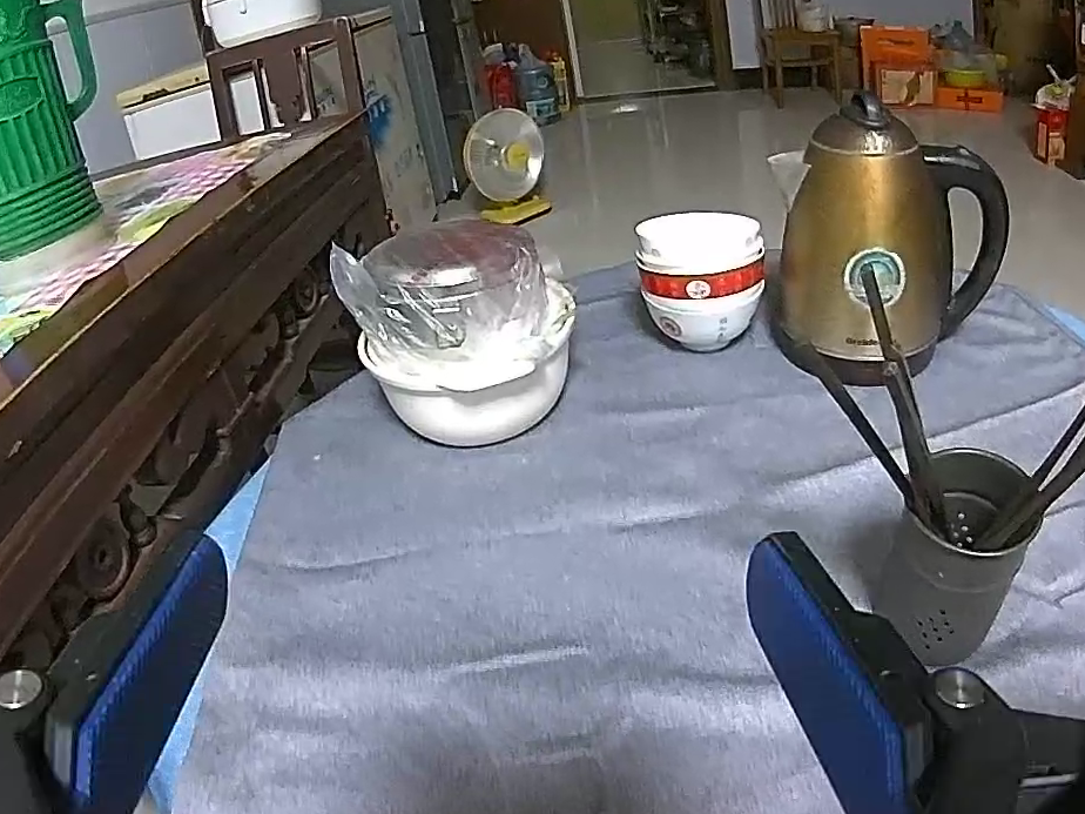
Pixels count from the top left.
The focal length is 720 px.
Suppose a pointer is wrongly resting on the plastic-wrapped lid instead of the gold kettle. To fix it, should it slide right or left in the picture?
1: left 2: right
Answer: 2
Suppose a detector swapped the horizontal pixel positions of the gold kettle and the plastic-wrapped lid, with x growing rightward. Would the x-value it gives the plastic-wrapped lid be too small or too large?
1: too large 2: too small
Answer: 1
